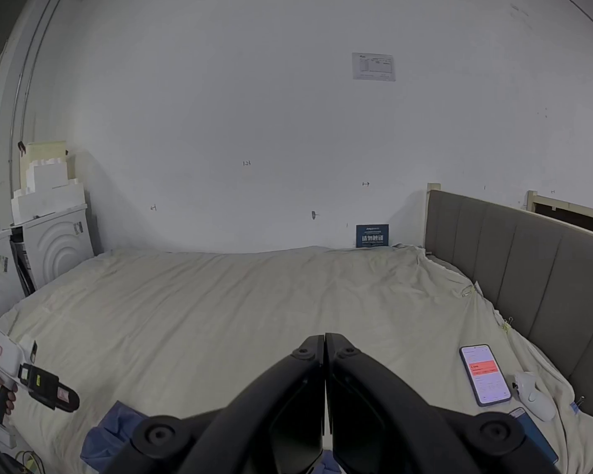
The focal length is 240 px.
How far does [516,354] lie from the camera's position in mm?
324

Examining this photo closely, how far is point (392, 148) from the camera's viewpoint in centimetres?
107.3

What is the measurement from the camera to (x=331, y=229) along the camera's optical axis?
3.994ft

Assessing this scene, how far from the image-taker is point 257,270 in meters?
0.975

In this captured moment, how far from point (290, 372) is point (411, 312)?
0.620 m

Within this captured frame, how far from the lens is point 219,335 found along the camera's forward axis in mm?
571

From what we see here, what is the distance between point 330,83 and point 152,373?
1324 mm

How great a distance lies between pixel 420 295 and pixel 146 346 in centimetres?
80.3

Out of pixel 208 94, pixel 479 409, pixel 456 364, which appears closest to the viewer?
pixel 479 409

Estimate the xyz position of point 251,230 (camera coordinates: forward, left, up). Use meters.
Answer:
(1.260, 0.242, 0.034)

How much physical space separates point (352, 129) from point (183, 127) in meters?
0.914

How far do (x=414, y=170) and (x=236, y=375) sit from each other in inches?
46.09

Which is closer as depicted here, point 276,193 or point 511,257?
point 511,257

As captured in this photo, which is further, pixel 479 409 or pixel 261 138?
pixel 261 138

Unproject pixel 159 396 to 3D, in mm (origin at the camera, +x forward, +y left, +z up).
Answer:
(369, 295, -324)

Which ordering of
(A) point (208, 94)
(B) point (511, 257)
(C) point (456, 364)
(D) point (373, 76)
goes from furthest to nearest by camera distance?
(A) point (208, 94) → (D) point (373, 76) → (B) point (511, 257) → (C) point (456, 364)

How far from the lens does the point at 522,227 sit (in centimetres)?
39.7

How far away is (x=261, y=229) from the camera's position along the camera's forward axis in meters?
1.254

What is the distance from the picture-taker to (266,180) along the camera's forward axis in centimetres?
118.4

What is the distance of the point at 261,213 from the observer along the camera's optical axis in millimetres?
1232

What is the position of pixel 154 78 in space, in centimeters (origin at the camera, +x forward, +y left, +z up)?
(107.3, 90.1, 93.7)

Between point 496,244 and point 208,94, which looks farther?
point 208,94

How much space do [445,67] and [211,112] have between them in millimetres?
1306
